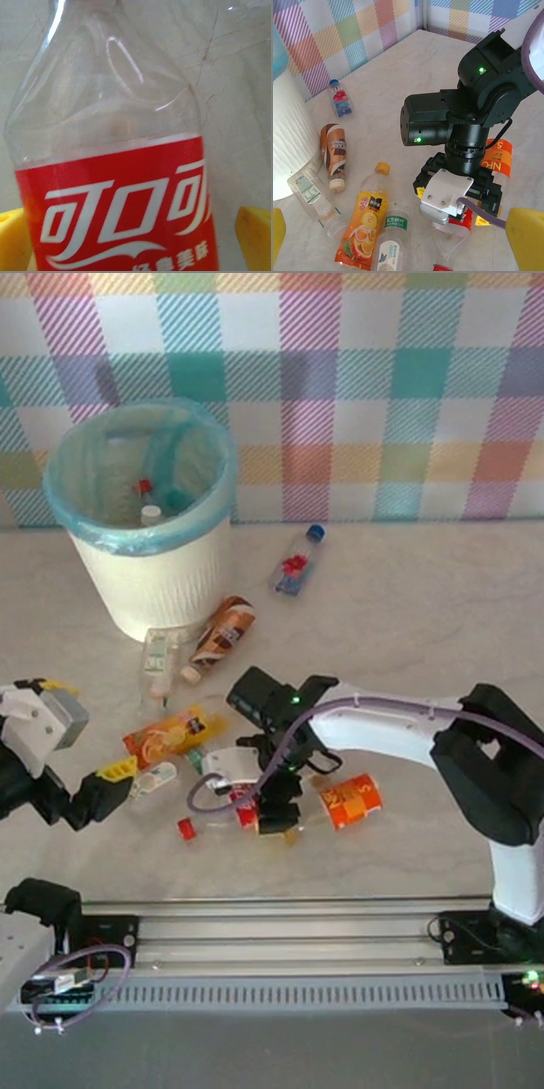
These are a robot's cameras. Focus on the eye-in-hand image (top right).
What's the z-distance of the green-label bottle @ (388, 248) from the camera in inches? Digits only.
13.6
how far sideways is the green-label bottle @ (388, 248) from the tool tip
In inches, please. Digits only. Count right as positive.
-0.3
